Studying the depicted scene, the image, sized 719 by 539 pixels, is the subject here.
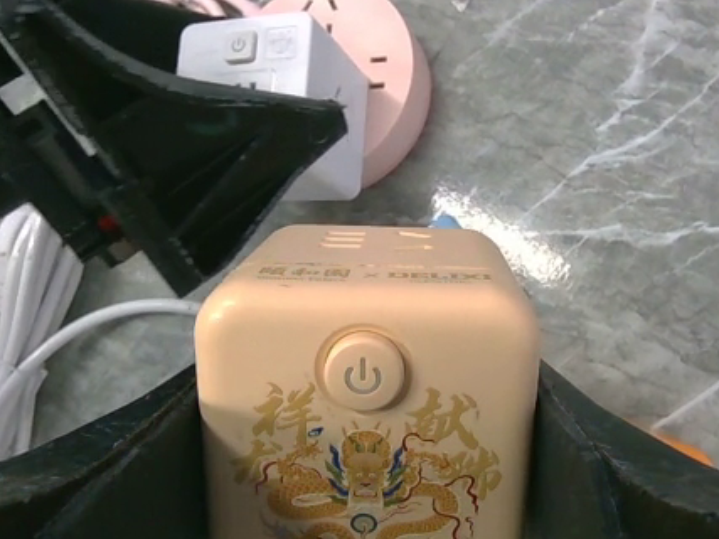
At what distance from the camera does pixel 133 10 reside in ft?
0.87

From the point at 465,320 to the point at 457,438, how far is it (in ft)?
0.07

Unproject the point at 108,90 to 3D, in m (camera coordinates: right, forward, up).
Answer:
(-0.066, 0.178, 0.047)

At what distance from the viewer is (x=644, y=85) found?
285 millimetres

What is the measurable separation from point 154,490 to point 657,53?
0.28m

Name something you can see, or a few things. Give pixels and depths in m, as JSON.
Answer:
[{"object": "beige cube plug", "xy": [367, 384], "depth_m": 0.103}]

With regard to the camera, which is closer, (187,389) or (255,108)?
(187,389)

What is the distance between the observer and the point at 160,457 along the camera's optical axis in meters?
0.10

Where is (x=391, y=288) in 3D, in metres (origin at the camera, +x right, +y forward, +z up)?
(0.005, 0.105, -0.003)

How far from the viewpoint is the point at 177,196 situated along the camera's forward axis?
0.21m

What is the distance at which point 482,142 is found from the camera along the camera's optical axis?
0.31m

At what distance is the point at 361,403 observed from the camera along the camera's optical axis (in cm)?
10.4

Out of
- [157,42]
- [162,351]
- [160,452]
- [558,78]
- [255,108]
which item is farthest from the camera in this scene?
[162,351]

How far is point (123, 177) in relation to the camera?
18.4 centimetres

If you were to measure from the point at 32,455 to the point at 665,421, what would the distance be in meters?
0.24

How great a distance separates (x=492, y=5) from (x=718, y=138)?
123mm

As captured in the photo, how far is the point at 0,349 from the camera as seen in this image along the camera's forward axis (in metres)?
0.35
